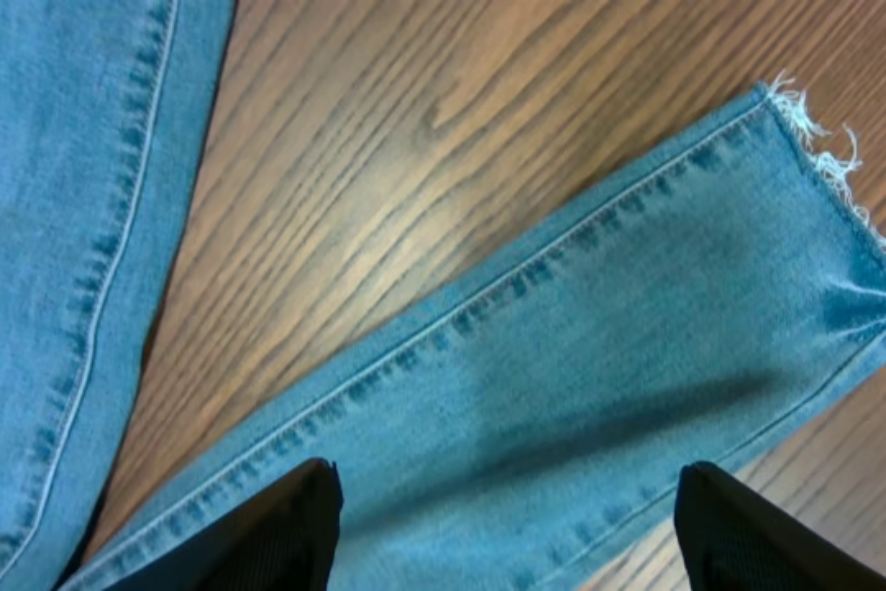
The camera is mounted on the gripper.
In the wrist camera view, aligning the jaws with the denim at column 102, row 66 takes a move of 16.2 cm left and 6.6 cm up.
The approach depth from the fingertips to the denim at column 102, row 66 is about 15.5 cm.
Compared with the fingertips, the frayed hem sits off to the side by 11.2 cm right.
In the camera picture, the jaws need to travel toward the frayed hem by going up.
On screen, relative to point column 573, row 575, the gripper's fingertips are higher.
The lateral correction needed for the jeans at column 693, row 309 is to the right.
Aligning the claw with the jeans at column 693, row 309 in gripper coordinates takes 7.8 cm right and 2.9 cm down.
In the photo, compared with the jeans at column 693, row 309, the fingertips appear lower.
